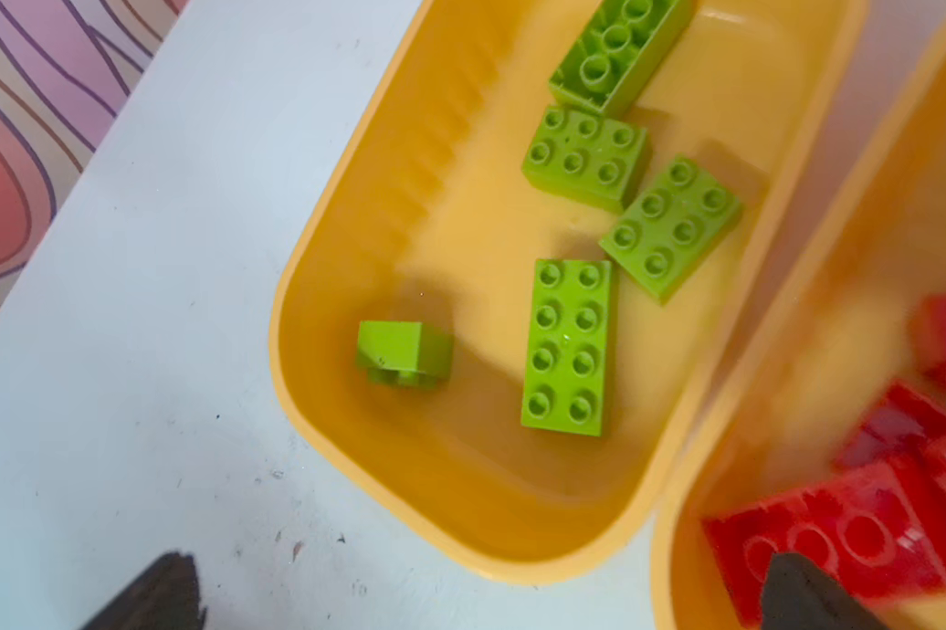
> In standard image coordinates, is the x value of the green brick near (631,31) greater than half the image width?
Yes.
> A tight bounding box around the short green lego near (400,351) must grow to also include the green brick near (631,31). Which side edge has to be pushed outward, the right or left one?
Right.
